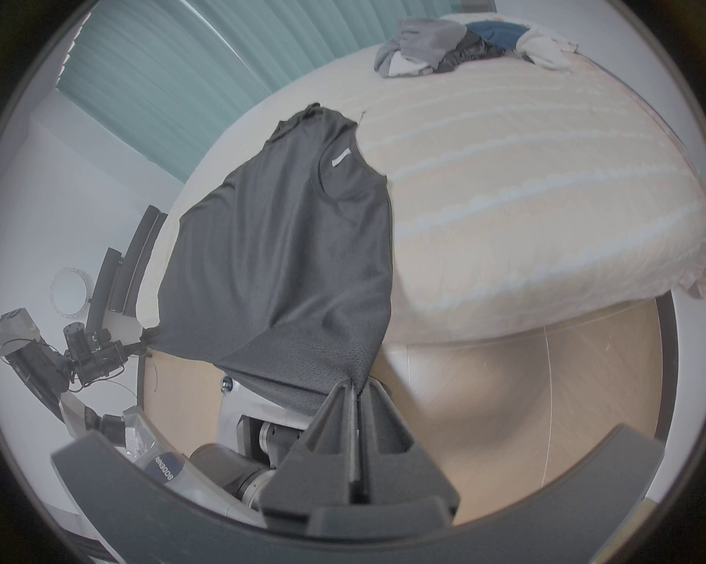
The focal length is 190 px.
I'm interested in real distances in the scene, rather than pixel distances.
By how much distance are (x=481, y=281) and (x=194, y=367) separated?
147.3 cm

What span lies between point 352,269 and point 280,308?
89 millimetres

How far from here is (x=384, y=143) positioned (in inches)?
8.76

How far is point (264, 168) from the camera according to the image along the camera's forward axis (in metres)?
0.33

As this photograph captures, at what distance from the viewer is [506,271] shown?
5.10 inches

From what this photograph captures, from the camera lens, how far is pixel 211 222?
358mm

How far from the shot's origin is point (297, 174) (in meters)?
0.27

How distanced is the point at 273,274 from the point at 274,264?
12 millimetres

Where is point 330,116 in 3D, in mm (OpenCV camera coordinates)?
(-41, -311, 289)

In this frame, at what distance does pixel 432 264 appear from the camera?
0.505 feet

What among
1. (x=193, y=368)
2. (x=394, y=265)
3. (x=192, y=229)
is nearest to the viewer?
(x=394, y=265)

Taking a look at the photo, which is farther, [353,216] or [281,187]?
[281,187]

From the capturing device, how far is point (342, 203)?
20.9cm

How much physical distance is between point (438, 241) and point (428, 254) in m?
0.01

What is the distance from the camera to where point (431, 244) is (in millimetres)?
155

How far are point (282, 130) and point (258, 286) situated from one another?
397mm

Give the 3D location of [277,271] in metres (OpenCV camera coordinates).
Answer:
(-0.085, -0.011, 0.210)

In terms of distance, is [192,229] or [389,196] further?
[192,229]

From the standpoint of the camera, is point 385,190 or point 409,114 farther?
point 409,114

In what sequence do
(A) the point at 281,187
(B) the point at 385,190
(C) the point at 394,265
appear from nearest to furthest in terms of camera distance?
(C) the point at 394,265 < (B) the point at 385,190 < (A) the point at 281,187

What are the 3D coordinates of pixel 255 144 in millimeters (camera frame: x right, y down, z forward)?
(-283, -404, 448)

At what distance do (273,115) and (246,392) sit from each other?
0.87m

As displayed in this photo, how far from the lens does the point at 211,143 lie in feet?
4.62
